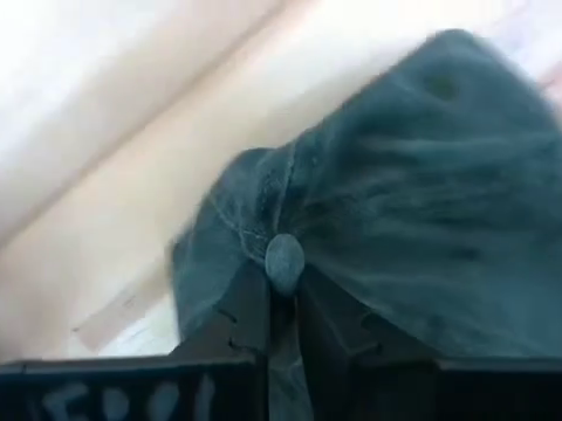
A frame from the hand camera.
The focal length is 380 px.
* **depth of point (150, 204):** 18 cm
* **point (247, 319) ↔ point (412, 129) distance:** 13 cm
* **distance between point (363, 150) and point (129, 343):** 15 cm
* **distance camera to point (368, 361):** 6 cm
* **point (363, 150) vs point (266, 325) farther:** point (363, 150)
